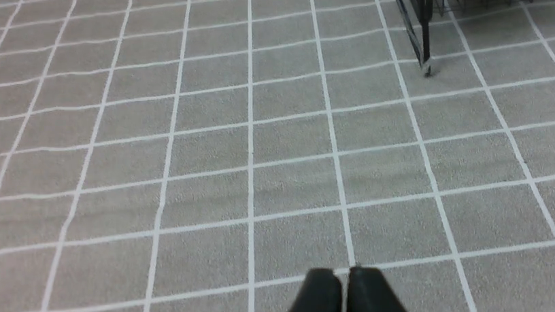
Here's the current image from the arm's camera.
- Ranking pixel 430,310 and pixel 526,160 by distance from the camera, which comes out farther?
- Pixel 526,160.
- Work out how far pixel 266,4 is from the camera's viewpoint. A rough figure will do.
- ~46 centimeters.
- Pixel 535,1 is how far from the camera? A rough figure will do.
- ~41 centimeters.
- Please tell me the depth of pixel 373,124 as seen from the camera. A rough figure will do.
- ~35 centimeters.
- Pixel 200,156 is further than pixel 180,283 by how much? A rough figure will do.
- ~6 centimeters.
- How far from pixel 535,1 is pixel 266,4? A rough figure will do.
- ~19 centimeters.
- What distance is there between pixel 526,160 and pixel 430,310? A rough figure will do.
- ~10 centimeters.
